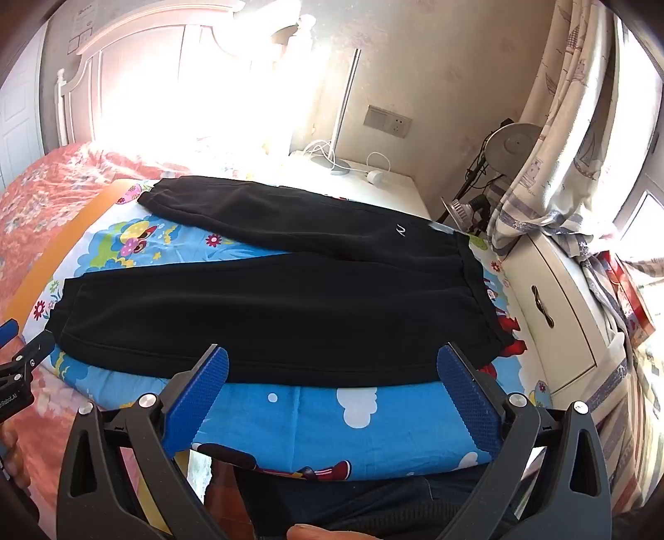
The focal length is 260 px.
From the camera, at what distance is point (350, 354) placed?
35.2 centimetres

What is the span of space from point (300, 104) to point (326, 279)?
0.776 metres

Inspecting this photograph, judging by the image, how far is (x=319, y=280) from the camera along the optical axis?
425mm

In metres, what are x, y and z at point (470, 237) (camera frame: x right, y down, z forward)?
(0.424, -0.125, 0.709)

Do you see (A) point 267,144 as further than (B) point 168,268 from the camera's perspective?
Yes

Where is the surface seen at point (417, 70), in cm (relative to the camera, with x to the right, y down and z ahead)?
(30.4, -75.6, 67.5)

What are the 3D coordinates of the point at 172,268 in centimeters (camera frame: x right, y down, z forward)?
(-28.3, -1.6, 38.4)

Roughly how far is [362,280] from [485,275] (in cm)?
38.3

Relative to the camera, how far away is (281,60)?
0.654m

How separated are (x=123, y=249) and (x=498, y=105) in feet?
4.308

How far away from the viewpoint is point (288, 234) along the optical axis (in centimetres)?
47.2

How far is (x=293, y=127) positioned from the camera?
87.9cm

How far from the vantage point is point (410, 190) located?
0.905 m

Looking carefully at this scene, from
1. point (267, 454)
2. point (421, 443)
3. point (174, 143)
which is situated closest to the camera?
point (267, 454)

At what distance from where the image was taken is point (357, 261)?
47.4cm

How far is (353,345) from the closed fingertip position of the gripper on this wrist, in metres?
0.240

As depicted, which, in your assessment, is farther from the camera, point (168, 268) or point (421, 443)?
point (168, 268)

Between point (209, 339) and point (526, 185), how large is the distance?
78.1 cm

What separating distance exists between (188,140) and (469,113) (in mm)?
1084

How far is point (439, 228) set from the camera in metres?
0.640

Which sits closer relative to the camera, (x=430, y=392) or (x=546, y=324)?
(x=430, y=392)

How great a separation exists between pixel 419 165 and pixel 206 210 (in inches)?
33.56

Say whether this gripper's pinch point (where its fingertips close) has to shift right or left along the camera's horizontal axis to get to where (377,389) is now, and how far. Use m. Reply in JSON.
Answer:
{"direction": "right", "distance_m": 0.060}

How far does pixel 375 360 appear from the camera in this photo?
355 millimetres

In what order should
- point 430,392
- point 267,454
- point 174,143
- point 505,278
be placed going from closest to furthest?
point 267,454
point 430,392
point 505,278
point 174,143

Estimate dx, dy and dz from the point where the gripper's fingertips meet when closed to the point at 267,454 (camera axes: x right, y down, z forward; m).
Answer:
(-0.081, 0.175, 0.119)

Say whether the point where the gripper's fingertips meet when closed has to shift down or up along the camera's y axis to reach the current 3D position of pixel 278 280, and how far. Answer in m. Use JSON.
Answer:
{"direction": "up", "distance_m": 0.032}
